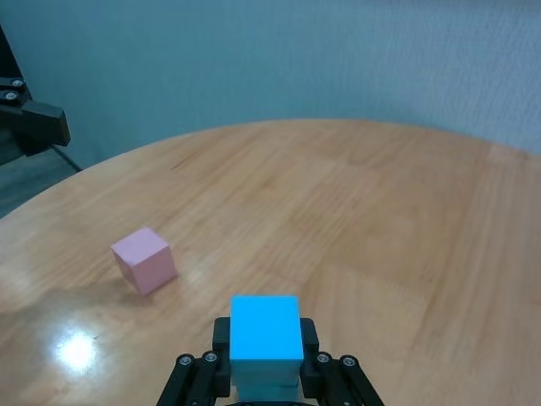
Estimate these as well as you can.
<question>How wide do my fingers need to spread to hold the light blue block at (265, 322)?
1) 46 mm
2) 27 mm</question>
<answer>2</answer>
<question>how far away is the pink block at (141, 253) from the camera in this shot
1) 254 mm
2) 134 mm</question>
<answer>1</answer>
<question>Let me know the depth of the light blue block at (265, 322).
1) 42 mm
2) 149 mm
3) 79 mm</question>
<answer>2</answer>
<question>Between the light blue block at (265, 322) and the pink block at (141, 253), what's the distance?
1) 93 mm
2) 66 mm
3) 184 mm
4) 131 mm</question>
<answer>4</answer>
